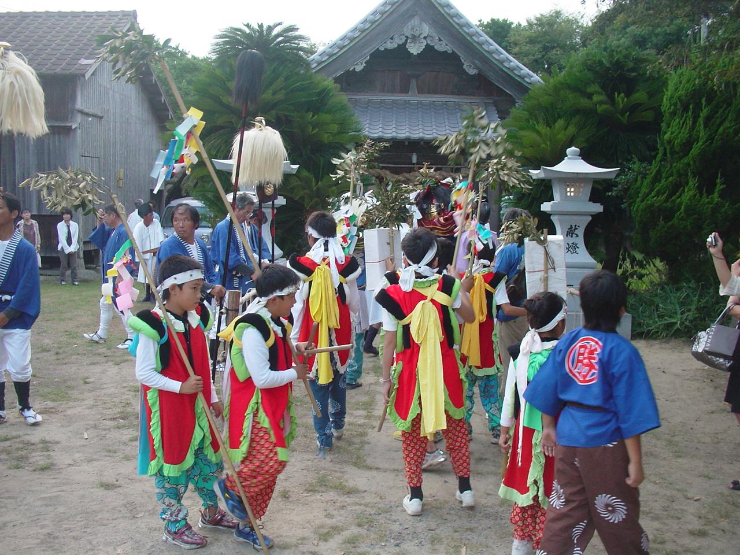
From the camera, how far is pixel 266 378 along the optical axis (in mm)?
3322

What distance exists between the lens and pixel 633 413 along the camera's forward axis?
8.23ft

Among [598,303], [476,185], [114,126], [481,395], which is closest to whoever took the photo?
[598,303]

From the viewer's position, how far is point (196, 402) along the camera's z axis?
11.4 ft

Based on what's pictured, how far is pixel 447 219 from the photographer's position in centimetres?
597

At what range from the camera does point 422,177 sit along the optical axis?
5.82m

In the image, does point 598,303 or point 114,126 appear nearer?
point 598,303

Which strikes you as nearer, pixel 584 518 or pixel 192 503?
pixel 584 518

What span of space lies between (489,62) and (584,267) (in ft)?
14.1

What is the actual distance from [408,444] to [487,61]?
850 centimetres

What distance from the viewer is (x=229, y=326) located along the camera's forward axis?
3.61m

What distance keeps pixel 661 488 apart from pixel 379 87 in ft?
29.1

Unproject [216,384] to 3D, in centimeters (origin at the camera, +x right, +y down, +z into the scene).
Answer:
(-151, 106, 683)

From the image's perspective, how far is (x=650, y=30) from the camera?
21.3 meters

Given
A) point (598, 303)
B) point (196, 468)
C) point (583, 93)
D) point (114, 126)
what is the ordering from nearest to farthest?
1. point (598, 303)
2. point (196, 468)
3. point (583, 93)
4. point (114, 126)

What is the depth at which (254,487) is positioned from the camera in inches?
132

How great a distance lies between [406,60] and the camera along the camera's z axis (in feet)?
38.3

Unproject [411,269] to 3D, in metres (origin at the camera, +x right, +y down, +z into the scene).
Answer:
(0.23, -0.05, 3.91)

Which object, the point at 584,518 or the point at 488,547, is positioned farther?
the point at 488,547

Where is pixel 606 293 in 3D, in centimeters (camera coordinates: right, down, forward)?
(90, 6, 264)

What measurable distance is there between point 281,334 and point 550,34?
27.1 m

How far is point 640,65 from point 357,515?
7807 millimetres

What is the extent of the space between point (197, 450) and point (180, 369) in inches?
17.2
